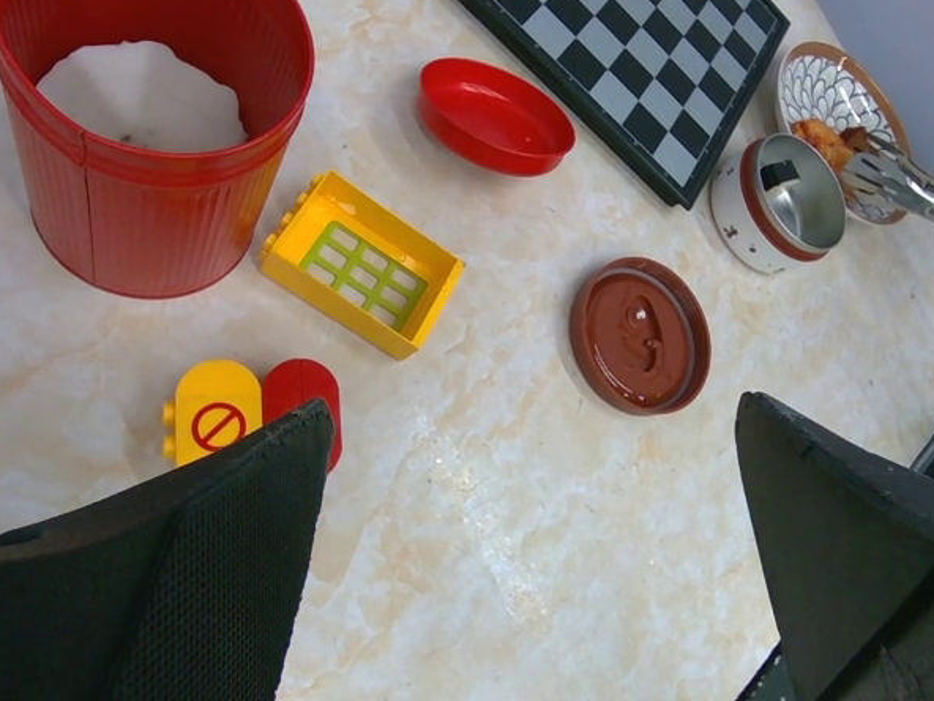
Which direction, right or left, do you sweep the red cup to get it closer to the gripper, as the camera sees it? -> Right
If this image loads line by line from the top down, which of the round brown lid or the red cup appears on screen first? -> The red cup
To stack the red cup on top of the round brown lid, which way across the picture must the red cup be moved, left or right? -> Right
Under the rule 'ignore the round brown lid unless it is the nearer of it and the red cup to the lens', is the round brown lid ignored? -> Yes
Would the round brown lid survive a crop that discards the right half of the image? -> No
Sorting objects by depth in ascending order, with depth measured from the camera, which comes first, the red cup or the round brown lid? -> The red cup
